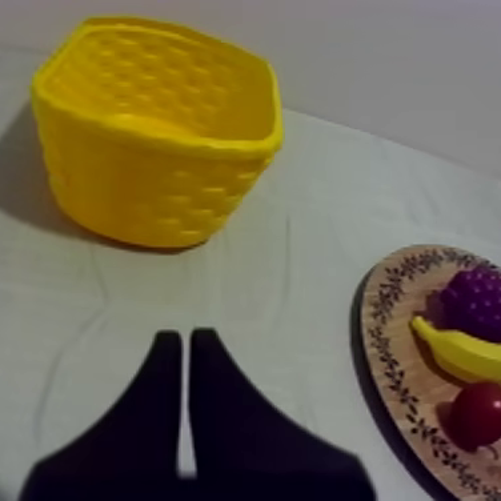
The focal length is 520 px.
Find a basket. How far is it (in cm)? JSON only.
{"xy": [157, 103], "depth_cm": 54.9}
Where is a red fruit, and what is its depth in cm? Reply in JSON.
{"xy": [481, 413], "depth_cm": 31.2}
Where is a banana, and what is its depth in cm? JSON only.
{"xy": [475, 359], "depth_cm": 36.4}
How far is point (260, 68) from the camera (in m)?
0.486
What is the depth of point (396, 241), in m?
0.524
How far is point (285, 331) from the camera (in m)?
0.386
